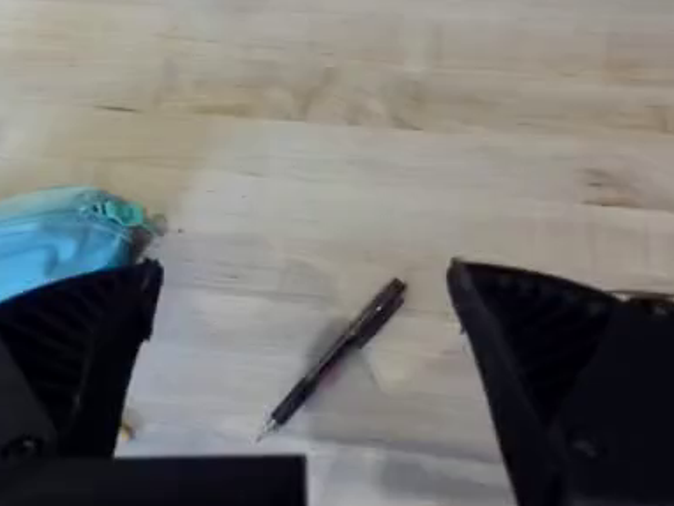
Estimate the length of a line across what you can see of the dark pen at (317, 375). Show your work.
Physical size ≈ 14.8 cm
Edge pixels: (258, 439), (404, 283)
Size in the image = sqrt((404 - 258)^2 + (439 - 283)^2) = 214 px
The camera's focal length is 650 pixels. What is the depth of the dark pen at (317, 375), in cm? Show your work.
Distance = focal length * physical size / size in the image = 650 * 14.8 / 214 = 45.0 cm
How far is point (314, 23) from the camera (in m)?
0.513
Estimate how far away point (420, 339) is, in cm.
44.5
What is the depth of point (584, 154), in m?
0.459
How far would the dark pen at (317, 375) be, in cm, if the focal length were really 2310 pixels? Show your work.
Distance = focal length * physical size / size in the image = 2310 * 14.8 / 214 = 159.8 cm
